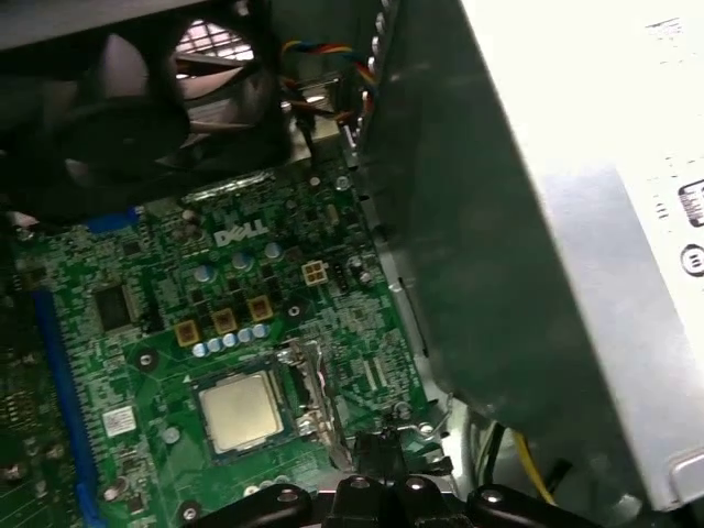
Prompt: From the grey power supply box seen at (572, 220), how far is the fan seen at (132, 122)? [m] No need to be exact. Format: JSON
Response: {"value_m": 0.11}

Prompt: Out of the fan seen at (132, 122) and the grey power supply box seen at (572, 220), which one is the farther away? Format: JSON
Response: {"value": "fan"}

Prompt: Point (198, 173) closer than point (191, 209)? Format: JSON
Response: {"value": true}

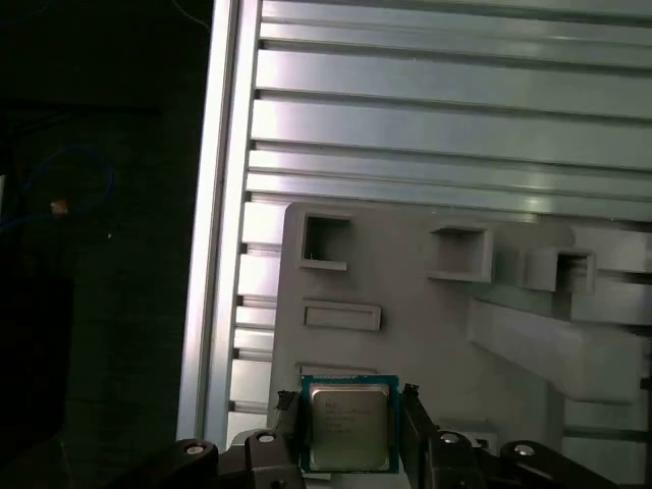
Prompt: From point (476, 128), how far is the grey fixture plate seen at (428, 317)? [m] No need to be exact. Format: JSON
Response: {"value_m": 0.15}

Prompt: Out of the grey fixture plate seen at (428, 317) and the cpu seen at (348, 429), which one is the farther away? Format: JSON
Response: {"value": "grey fixture plate"}

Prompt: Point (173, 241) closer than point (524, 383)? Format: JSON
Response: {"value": false}

